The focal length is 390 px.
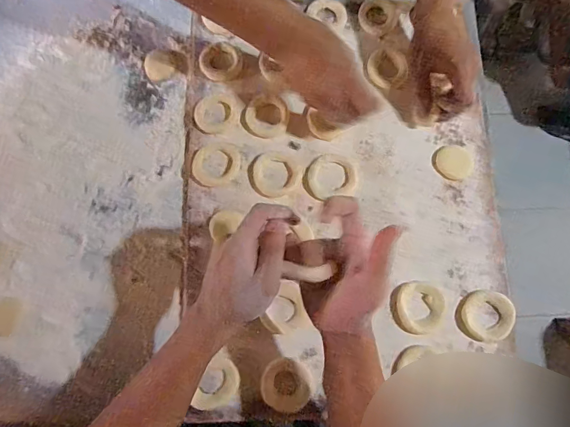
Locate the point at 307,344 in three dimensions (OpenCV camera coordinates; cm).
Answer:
(2.9, 16.8, 50.4)

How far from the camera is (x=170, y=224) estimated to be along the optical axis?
545 millimetres

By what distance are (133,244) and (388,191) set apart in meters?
0.361

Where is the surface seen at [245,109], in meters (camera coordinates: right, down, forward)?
(-0.057, -0.151, 0.566)

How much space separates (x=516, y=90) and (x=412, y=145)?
145.7cm

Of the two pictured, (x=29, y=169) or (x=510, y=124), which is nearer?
(x=29, y=169)

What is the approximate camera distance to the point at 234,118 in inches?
22.24

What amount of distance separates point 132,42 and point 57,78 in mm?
122

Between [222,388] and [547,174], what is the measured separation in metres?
1.807

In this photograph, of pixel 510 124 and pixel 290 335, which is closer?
pixel 290 335

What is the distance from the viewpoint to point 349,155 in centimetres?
55.4

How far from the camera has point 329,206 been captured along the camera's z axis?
0.350 meters

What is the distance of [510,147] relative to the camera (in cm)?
182.5

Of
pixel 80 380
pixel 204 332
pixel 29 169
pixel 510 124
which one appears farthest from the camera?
pixel 510 124

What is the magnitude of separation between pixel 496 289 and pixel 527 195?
1.568m

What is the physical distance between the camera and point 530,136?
174.2cm

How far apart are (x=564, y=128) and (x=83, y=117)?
1.797m

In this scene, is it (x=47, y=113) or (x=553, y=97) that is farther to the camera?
(x=553, y=97)

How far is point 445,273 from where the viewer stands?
0.533m

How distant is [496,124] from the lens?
1830mm

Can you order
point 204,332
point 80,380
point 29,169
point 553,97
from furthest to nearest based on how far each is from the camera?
point 553,97 > point 29,169 > point 80,380 > point 204,332

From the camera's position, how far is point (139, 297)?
1.701ft

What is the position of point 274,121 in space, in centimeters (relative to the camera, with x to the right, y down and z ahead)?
(-1.5, -13.2, 56.4)
